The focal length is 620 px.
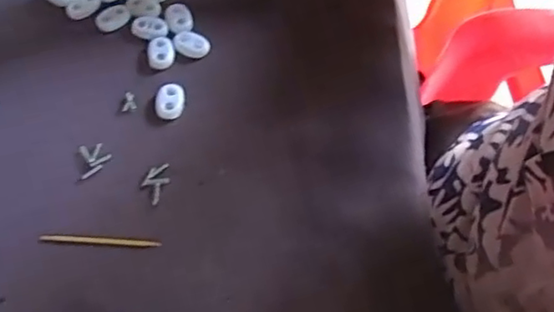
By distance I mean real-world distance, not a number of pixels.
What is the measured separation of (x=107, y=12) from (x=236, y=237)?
0.167 m

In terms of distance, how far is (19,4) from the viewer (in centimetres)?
38.5

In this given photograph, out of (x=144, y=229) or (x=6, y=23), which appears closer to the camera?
(x=144, y=229)

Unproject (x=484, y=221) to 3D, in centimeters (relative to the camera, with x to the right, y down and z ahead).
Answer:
(9.9, 3.1, 30.7)

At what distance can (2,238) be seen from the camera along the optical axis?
310 millimetres

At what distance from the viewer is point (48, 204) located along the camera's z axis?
1.055ft

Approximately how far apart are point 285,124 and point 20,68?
0.164 meters

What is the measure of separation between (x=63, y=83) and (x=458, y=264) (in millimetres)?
243

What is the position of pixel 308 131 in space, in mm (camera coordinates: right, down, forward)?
(18, -14, 360)

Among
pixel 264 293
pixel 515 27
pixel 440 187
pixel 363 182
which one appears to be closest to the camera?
pixel 264 293

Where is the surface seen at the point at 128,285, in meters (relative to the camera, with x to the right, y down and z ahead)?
(-0.073, 0.063, 0.303)

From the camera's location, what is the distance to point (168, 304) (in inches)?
11.88

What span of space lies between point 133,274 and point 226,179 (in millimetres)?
71

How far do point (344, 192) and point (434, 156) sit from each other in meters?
0.120

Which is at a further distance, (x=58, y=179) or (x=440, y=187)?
(x=440, y=187)

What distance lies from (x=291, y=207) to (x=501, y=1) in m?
0.645

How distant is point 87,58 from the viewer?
37.3cm

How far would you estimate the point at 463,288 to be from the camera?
32.3 centimetres

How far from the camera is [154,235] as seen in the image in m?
0.318

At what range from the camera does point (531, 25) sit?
450 mm

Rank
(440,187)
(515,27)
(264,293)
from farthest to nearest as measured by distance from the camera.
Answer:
1. (515,27)
2. (440,187)
3. (264,293)

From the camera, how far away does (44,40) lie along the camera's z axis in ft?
1.235

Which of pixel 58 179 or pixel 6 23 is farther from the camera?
pixel 6 23
